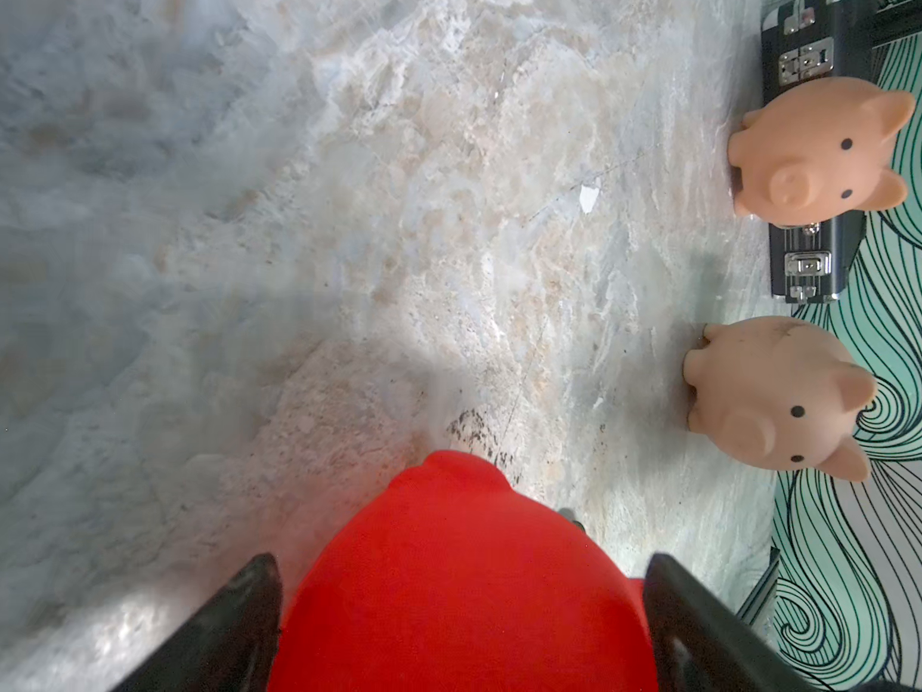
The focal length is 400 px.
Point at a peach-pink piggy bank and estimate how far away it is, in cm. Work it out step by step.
Position in the image: (774, 374)
Edge pixels: (769, 468), (790, 318)
Size in the image = √((790 − 769)² + (468 − 318)²) = 151 px
Real size ≈ 10.4 cm
Distance from the camera = focal length × real size / size in the image = 400 × 10.4 / 151 = 27.5 cm
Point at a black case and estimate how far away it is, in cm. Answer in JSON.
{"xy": [818, 31], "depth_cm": 37.5}
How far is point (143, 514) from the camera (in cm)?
10.2
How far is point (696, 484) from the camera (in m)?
0.369
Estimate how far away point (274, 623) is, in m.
0.091
